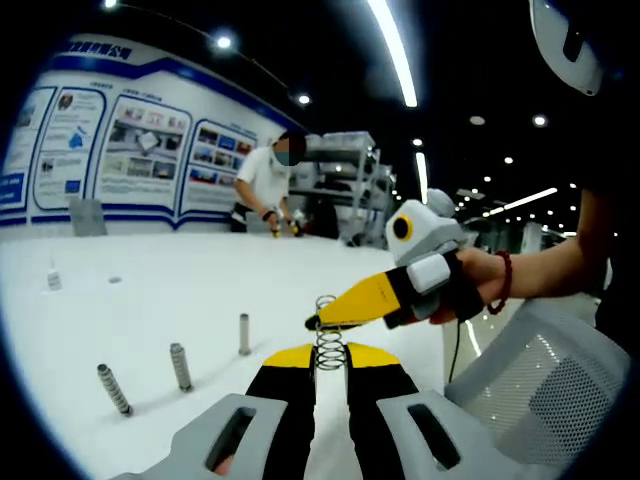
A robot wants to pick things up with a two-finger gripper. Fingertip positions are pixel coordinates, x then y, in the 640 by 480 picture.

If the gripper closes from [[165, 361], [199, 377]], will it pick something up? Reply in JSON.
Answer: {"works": true}

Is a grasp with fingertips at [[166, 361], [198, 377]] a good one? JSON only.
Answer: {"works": true}

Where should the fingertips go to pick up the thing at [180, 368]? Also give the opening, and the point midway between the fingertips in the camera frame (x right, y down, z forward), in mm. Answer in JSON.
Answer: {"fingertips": [[164, 371], [199, 367]], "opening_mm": 39, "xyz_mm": [-138, 121, 145]}

